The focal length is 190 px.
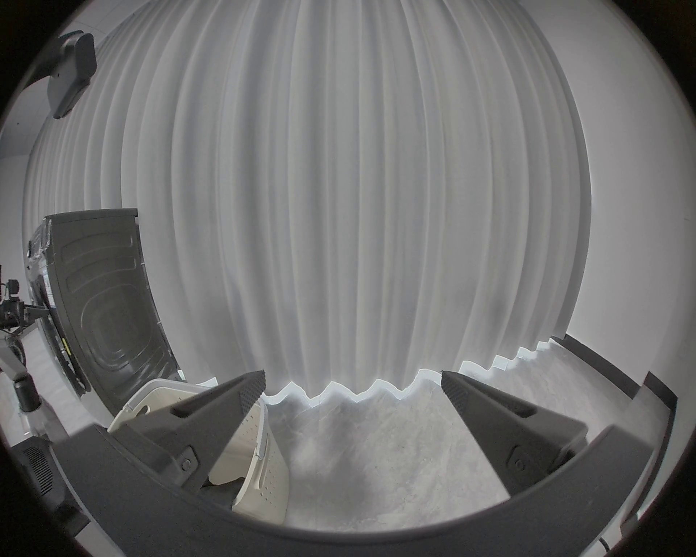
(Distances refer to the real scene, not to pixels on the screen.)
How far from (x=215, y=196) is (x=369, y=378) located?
3.041 feet

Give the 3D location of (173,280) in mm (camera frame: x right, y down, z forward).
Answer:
(-711, 10, 598)

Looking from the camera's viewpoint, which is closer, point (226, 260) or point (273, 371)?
point (226, 260)

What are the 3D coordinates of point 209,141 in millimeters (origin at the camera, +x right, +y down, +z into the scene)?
(-481, -473, 472)

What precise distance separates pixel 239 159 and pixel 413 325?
0.80 m

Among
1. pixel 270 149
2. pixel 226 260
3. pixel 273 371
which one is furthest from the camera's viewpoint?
pixel 273 371

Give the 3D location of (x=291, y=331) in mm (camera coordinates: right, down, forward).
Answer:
(-206, 196, 655)

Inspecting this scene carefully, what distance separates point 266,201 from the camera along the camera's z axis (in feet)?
1.84

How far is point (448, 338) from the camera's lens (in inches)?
28.66

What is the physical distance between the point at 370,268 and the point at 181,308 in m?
0.80

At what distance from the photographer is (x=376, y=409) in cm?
68.0

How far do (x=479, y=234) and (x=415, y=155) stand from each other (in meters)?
0.35

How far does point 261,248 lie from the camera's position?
1.906ft

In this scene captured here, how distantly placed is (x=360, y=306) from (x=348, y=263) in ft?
0.49

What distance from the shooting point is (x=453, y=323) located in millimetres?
703

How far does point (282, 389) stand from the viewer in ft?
2.44

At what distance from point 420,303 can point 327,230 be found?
39.7 centimetres

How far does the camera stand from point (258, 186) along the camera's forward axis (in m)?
0.53

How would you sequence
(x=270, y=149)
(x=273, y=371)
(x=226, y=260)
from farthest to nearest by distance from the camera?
1. (x=273, y=371)
2. (x=226, y=260)
3. (x=270, y=149)

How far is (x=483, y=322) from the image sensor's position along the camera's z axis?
2.396 ft

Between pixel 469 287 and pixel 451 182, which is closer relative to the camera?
pixel 451 182

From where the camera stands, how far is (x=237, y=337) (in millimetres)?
710
